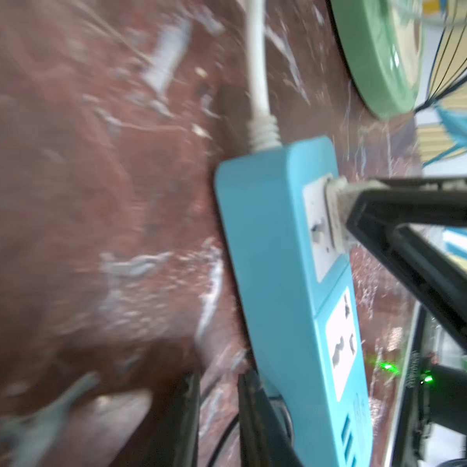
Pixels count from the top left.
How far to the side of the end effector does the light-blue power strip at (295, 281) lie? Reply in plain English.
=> I need to move sideways to line up with the light-blue power strip, and the move is 1.1 inches right.
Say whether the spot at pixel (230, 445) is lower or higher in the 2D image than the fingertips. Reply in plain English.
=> In the 2D image, the spot at pixel (230, 445) appears lower than the fingertips.
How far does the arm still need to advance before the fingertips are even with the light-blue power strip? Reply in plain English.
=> The approach-axis offset between the TCP and the light-blue power strip is 0.6 inches.
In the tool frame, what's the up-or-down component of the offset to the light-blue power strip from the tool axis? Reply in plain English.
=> Relative to where the jaws point in the wrist view, the light-blue power strip is 1.2 inches up.
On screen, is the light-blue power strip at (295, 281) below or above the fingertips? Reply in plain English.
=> In the photo, the light-blue power strip at (295, 281) is above the fingertips.
